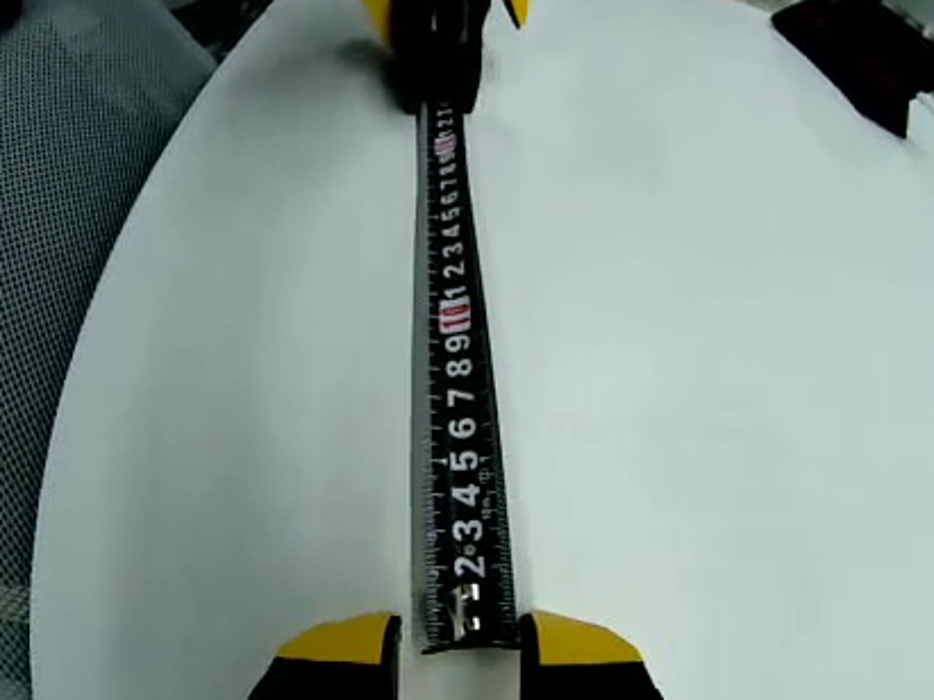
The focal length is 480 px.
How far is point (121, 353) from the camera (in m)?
0.16
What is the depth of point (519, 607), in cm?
12.4
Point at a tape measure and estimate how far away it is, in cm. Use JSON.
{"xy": [462, 530], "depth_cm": 12.7}
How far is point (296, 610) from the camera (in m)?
0.12
